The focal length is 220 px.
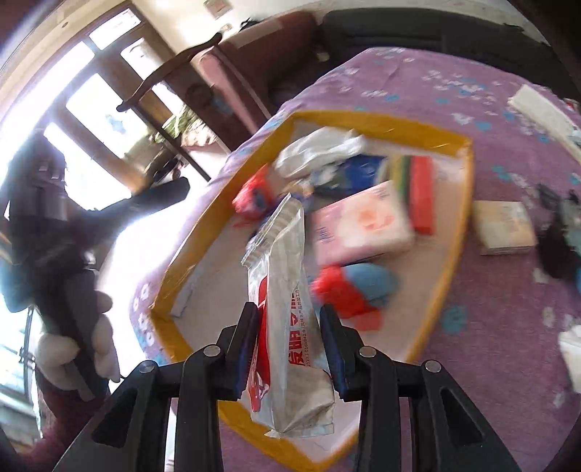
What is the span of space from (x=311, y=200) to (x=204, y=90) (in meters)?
0.71

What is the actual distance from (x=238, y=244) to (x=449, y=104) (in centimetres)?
37.8

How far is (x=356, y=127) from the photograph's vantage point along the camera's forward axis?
0.753 feet

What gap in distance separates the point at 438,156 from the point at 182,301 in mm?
328

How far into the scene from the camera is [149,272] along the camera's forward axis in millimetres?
288

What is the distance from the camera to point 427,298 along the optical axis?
0.14 m

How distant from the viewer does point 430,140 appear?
176mm

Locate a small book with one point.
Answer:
[502, 226]

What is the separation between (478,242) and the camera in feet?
0.47

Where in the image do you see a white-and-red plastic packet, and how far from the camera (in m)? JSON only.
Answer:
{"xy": [286, 326], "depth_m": 0.093}

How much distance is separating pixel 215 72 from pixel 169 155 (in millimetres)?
1894

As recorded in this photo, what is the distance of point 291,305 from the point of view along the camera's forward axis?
103 millimetres

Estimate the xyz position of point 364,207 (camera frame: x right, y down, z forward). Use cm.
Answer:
(5.9, -3.3, 16.2)

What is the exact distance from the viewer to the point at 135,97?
0.46m

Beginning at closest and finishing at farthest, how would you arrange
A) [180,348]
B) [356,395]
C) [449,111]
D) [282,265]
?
[356,395], [282,265], [180,348], [449,111]

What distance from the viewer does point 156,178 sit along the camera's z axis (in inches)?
95.05

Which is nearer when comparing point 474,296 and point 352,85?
point 474,296

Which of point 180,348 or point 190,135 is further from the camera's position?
point 190,135

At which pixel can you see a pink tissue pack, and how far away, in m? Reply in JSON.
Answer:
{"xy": [359, 225], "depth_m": 0.160}

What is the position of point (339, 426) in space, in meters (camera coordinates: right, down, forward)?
(0.040, 0.133, 0.127)
